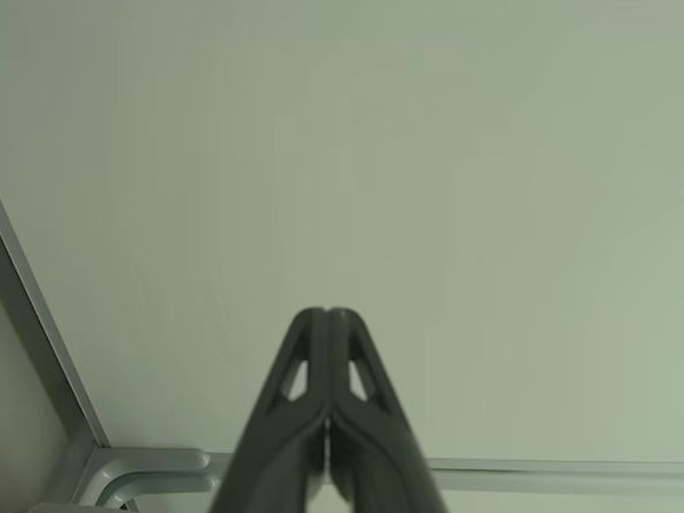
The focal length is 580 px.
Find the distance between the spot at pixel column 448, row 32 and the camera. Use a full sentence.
Along the camera's viewing axis, the spot at pixel column 448, row 32 is 20.3 inches out.
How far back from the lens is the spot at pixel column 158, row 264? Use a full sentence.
The z-distance from the camera to the spot at pixel column 158, row 264 is 26.8 inches.
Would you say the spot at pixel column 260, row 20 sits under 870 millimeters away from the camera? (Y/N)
Y
